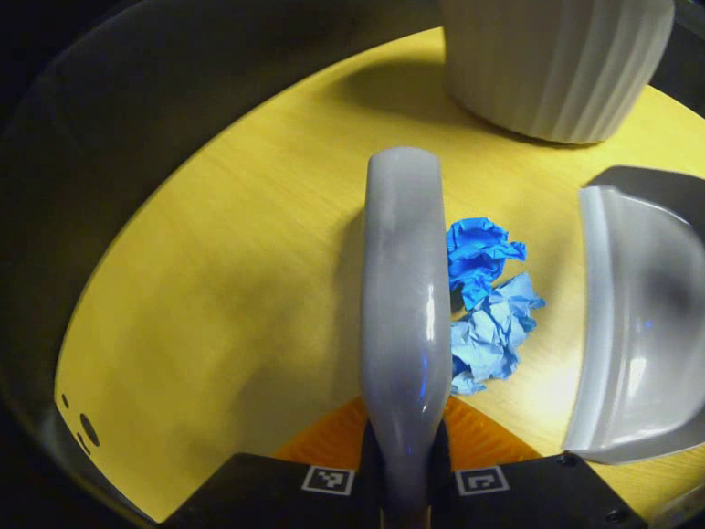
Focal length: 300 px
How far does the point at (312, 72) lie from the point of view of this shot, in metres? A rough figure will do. 0.31 metres
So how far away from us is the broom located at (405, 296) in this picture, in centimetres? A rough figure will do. 11 centimetres
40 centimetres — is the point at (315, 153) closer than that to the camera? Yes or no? yes
